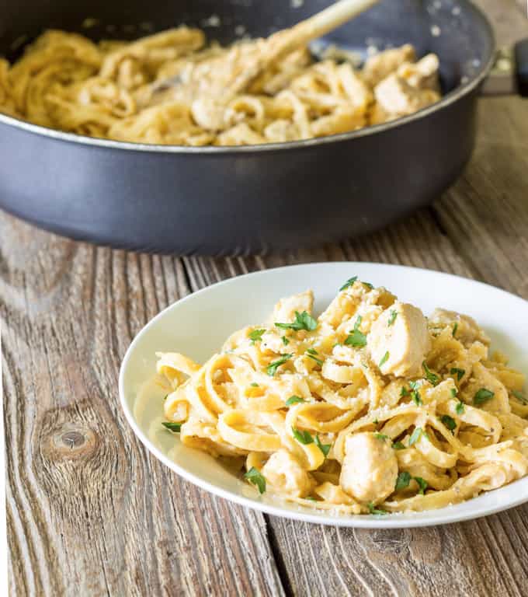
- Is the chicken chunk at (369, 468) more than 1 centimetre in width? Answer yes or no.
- yes
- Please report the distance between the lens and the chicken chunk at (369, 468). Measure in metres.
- 0.697 metres
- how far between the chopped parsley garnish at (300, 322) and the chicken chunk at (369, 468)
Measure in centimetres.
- 11.6 centimetres
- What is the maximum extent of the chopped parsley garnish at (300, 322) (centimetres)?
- 2.2 centimetres
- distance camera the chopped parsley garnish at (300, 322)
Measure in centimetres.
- 78.4 centimetres
